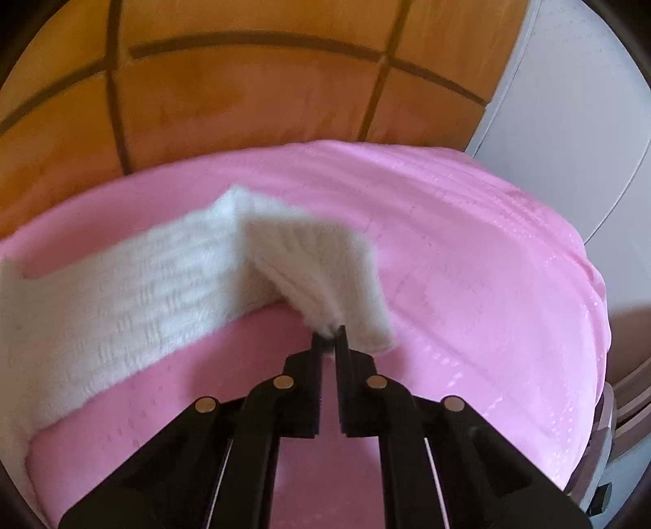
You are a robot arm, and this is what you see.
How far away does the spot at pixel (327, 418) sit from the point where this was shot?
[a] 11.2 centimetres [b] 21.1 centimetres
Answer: a
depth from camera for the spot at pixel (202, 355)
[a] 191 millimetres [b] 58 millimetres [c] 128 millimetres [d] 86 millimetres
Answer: c
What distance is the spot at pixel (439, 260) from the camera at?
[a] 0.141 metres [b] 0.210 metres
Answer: b
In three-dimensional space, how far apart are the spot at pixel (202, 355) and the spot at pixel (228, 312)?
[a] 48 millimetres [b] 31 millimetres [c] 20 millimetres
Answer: b
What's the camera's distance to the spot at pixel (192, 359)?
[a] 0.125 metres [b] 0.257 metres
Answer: a
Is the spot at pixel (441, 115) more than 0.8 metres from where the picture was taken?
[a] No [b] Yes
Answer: a
